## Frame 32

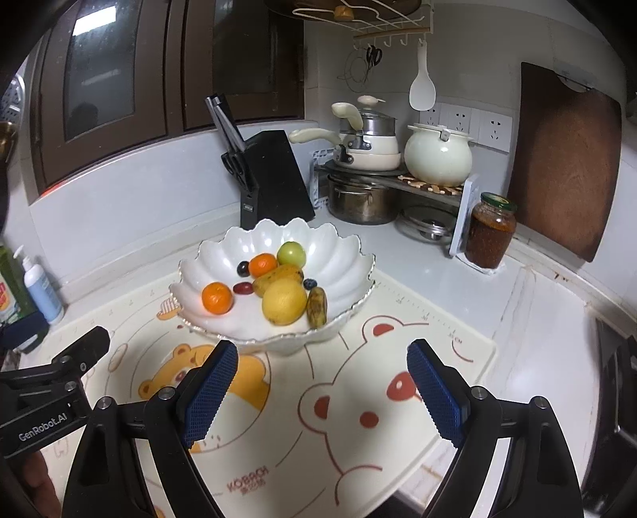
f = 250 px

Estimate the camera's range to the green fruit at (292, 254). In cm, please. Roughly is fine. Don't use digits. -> Thirty-nine centimetres.
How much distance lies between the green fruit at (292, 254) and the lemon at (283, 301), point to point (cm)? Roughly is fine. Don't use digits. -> Twelve centimetres.
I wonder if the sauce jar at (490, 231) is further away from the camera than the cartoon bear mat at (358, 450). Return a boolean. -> True
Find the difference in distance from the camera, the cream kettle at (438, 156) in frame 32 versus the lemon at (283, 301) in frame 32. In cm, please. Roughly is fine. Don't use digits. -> Thirteen centimetres.
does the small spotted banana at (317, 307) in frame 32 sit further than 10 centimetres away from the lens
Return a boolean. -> True
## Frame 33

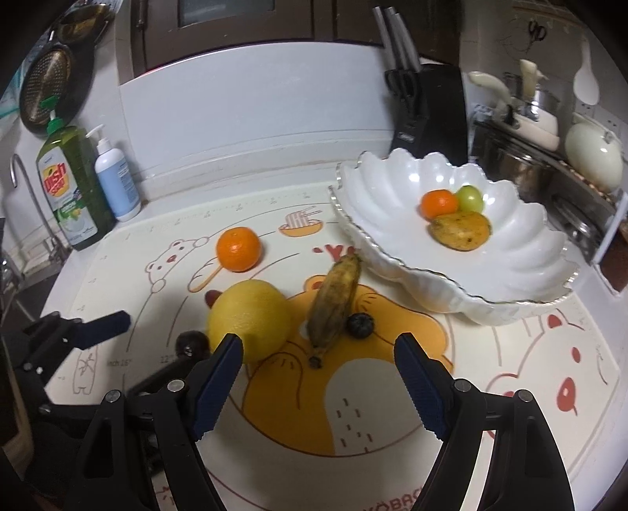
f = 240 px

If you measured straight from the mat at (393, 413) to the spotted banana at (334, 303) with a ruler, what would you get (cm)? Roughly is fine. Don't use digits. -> Nine centimetres.
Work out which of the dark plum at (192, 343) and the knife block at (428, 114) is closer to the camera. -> The dark plum.
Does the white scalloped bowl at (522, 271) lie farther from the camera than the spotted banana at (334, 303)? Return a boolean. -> True
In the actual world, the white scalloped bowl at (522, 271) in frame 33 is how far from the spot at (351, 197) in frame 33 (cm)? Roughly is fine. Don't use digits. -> Twenty-two centimetres.
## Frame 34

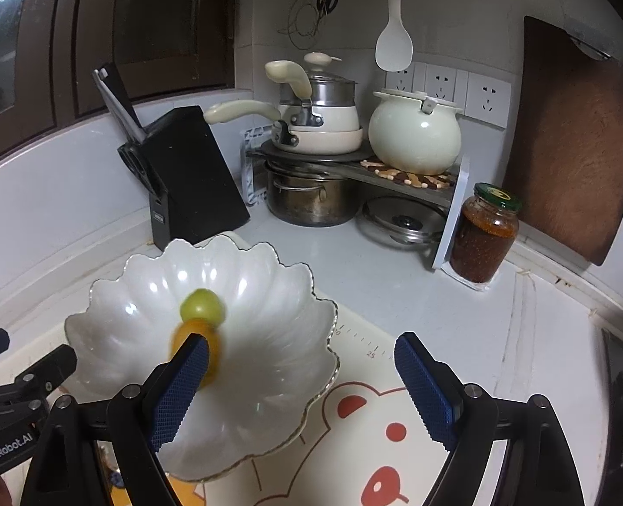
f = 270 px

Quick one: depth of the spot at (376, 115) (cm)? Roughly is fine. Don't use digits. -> Thirty-nine centimetres.
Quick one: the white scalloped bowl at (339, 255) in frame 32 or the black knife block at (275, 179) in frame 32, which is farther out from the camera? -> The black knife block.
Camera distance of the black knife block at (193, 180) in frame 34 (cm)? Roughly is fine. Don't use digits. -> Thirty-six centimetres.
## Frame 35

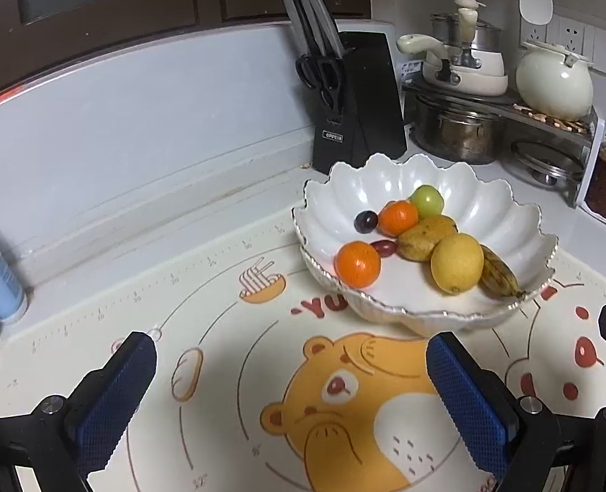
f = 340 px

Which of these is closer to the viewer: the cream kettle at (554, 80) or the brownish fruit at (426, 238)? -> The brownish fruit.
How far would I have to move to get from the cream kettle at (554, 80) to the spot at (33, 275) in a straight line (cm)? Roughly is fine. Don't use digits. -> Eighty-five centimetres.
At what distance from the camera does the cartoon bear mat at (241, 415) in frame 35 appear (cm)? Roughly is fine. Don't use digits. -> Twenty-four centimetres.
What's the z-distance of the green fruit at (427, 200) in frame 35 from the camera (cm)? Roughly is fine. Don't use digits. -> Thirty-eight centimetres.
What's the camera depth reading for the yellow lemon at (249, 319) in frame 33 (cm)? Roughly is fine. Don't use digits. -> Fourteen centimetres.
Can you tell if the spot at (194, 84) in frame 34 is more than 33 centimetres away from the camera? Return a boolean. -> True
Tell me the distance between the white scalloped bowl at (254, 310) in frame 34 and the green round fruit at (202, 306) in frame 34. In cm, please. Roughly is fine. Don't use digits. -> Seven centimetres.
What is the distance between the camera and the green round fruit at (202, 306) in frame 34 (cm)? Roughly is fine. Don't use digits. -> Twenty-six centimetres.
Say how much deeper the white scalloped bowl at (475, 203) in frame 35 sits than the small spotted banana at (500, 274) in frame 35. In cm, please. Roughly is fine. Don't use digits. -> Twelve centimetres.
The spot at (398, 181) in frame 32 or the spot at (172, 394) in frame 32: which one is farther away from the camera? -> The spot at (398, 181) in frame 32.
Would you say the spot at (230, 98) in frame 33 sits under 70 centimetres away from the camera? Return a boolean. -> True
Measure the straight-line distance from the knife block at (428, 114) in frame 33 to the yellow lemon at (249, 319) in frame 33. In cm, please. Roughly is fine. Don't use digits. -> Forty centimetres.
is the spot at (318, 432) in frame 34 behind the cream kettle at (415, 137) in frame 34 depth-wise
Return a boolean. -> False
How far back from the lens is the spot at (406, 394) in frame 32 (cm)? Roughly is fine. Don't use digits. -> Twenty-four centimetres.
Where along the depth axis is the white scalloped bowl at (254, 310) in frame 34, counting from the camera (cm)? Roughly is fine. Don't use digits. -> Thirty centimetres.
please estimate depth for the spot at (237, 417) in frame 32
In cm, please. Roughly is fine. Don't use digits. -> Twenty-two centimetres.
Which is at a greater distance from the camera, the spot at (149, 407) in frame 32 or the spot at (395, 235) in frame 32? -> The spot at (395, 235) in frame 32.
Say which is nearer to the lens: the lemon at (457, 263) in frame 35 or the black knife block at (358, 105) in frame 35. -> The lemon.
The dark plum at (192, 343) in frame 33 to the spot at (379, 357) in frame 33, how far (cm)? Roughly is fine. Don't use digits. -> Fourteen centimetres.
